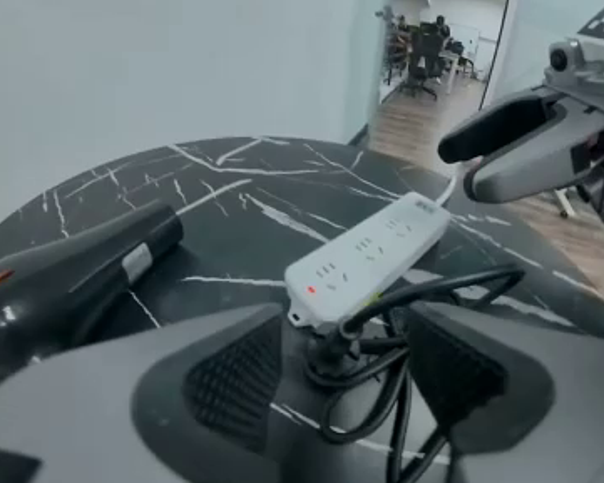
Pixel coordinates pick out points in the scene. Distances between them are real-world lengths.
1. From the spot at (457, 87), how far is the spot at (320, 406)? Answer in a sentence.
The spot at (457, 87) and the spot at (320, 406) are 463.6 cm apart.
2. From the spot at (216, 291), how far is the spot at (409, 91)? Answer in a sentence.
The spot at (216, 291) and the spot at (409, 91) are 419.4 cm apart.
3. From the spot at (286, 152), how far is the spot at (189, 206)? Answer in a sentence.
The spot at (286, 152) and the spot at (189, 206) are 17.4 cm apart.
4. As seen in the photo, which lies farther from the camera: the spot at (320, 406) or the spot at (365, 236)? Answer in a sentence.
Of the spot at (320, 406) and the spot at (365, 236), the one sitting further away is the spot at (365, 236).
